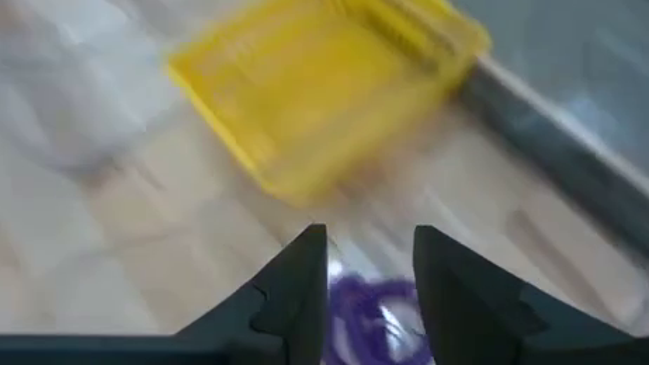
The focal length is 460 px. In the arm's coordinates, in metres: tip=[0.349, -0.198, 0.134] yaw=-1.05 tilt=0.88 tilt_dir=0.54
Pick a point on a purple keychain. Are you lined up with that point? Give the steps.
Purple keychain: at (360, 327)
Spot straight below the gripper: (355, 337)
Gap right in the picture ≈ 0.002 m
Gap up in the picture ≈ 0.004 m
Picture right, in the arm's axes = (cos(yaw), sin(yaw)) = (cos(-1.05), sin(-1.05)) = (0.498, -0.867)
Picture up, in the arm's axes = (-sin(yaw), cos(yaw)) = (0.867, 0.498)
Move = gap right * picture right + gap up * picture up = 0.002 * (0.498, -0.867) + 0.004 * (0.867, 0.498) = (0.004, 0.000) m
Goal = tip + move = (0.349, -0.198) + (0.004, 0.000) = (0.353, -0.198) m
Length of the move = sqrt(0.004^2 + 0.000^2) = 0.004 m
Lined up (within 0.02 m)? 0.004 < 0.02, so yes
